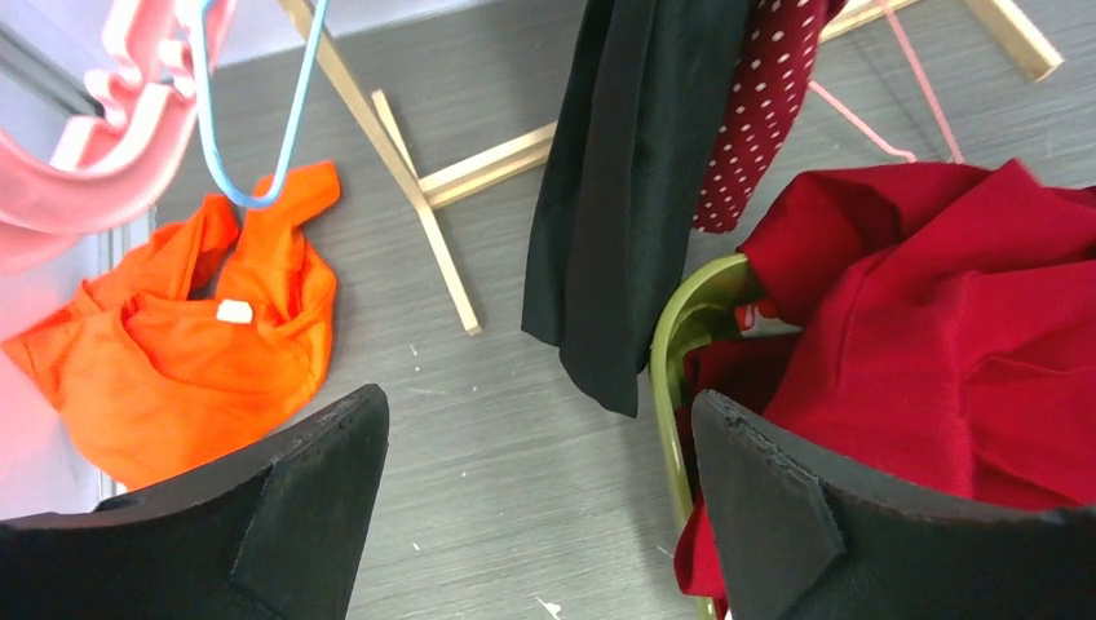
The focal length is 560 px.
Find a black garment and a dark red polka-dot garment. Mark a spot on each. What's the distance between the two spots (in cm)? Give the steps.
Black garment: at (655, 51), depth ≈ 16.8 cm
Dark red polka-dot garment: at (767, 93), depth ≈ 26.4 cm
Offset in the image plane ≈ 7.6 cm
Depth offset = 26.4 - 16.8 = 9.6 cm
Total distance = √(offset in the image plane² + depth offset²) = √(7.6² + 9.6²) = 12.2 cm
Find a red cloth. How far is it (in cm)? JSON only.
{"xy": [923, 261], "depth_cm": 26.1}
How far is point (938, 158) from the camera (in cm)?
52.4
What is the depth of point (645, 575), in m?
0.45
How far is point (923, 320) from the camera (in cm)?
22.7
